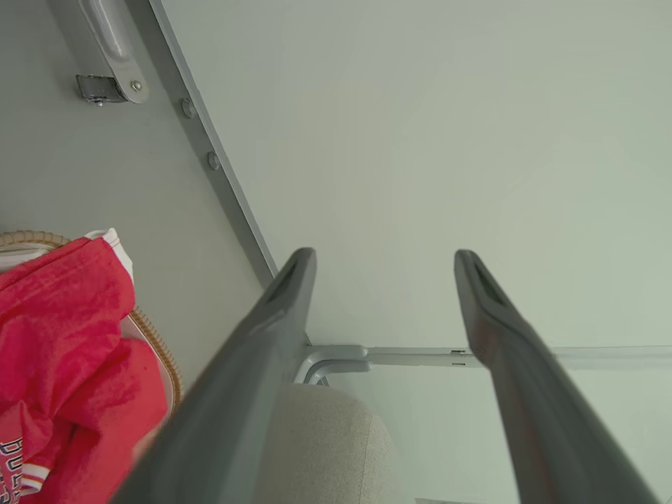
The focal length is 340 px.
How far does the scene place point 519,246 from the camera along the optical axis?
0.63 meters

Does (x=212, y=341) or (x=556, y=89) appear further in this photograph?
(x=212, y=341)

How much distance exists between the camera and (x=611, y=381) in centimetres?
77.9

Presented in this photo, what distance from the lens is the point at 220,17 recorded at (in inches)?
20.59

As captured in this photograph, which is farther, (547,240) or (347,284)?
(347,284)

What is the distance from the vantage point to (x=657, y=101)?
409 millimetres

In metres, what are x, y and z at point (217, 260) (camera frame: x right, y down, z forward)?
(-0.249, 0.016, 0.756)

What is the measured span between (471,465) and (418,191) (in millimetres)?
1163

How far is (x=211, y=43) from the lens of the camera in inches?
21.65

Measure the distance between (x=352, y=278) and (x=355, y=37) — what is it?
48.5 cm

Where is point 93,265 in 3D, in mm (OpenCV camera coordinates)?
(-233, 13, 350)

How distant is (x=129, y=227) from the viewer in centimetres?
57.2

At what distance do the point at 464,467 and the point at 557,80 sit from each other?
1363mm

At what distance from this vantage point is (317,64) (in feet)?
1.73

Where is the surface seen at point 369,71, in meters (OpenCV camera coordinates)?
(0.054, -0.281, 0.514)

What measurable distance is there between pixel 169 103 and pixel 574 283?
86.9 cm

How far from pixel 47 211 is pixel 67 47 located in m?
0.23

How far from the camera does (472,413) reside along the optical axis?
3.353 feet

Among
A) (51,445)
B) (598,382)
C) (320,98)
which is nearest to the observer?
(51,445)

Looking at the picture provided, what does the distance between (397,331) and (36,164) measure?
75.0 centimetres

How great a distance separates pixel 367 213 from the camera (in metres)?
0.68

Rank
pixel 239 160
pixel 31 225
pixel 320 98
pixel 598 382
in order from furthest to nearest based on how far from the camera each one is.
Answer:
pixel 598 382 > pixel 239 160 > pixel 320 98 > pixel 31 225

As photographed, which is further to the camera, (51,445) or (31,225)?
(31,225)
